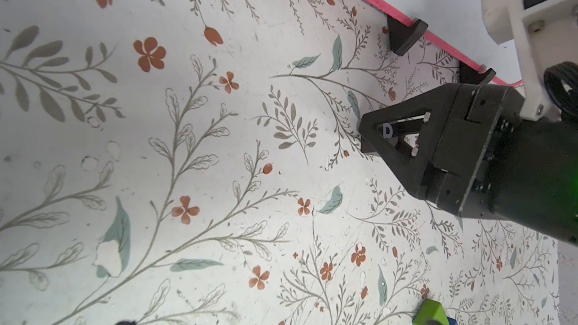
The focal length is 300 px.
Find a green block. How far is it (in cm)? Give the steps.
Location: (433, 308)
Opposite edges: (412, 320), (444, 312)
Size in pixels = sqrt((444 - 412)^2 + (320 - 312)^2) = 33 px
True size ≈ 3.1 cm
Distance from the camera = focal length * true size / size in pixels = 300 * 3.1 / 33 = 28.2 cm
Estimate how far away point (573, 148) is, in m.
0.153
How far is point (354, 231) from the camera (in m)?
0.241
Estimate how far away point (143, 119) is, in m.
0.154
